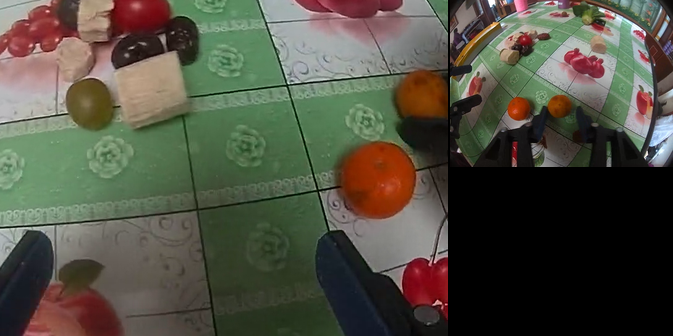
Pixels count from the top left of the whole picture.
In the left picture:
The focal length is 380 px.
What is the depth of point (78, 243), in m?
0.17
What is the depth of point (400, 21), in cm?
21.9
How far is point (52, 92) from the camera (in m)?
0.21
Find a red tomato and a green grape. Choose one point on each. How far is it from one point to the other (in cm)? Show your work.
Red tomato: at (140, 9), depth ≈ 19.8 cm
Green grape: at (89, 103), depth ≈ 17.9 cm
Offset in the image plane ≈ 5.7 cm
Depth offset = 19.8 − 17.9 = 1.9 cm
Straight-line distance = √(offset in the image plane² + depth offset²) = √(5.7² + 1.9²) = 6.0 cm
